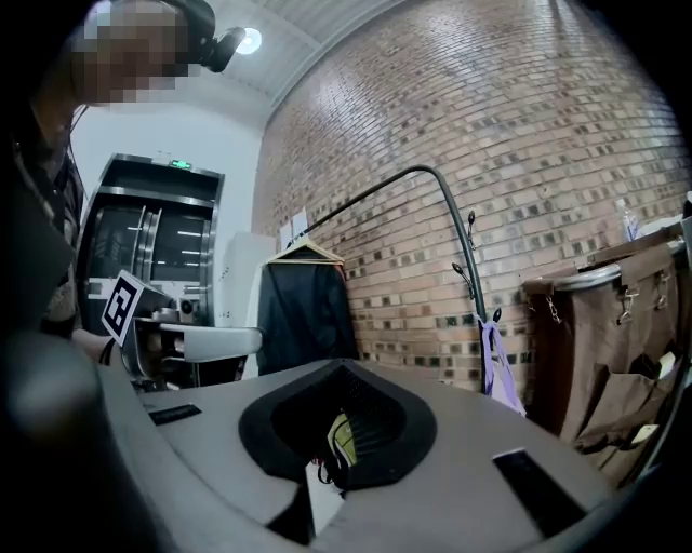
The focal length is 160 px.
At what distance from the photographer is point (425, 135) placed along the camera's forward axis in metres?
0.682

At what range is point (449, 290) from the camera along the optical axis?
63.0cm

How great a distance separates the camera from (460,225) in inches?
16.53

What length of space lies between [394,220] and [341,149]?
815mm

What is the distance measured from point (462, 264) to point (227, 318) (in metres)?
2.006

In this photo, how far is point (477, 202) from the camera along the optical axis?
1.802 feet

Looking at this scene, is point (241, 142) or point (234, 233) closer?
point (234, 233)

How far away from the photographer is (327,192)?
3.857 ft

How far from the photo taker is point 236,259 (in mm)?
1365

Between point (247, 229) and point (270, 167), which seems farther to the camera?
point (247, 229)

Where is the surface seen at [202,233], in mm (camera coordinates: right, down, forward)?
(-2168, -632, 1980)

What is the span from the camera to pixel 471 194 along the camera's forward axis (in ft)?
1.846

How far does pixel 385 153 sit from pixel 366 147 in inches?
7.60

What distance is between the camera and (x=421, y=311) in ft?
2.322

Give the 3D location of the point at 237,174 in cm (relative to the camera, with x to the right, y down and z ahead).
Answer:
(-196.3, -183.3, 237.1)

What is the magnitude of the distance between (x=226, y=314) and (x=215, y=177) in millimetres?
2292

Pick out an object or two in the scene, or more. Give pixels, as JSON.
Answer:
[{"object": "dark doorway", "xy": [152, 250]}, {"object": "backpack", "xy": [341, 437]}]

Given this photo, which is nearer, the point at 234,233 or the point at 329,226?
the point at 329,226
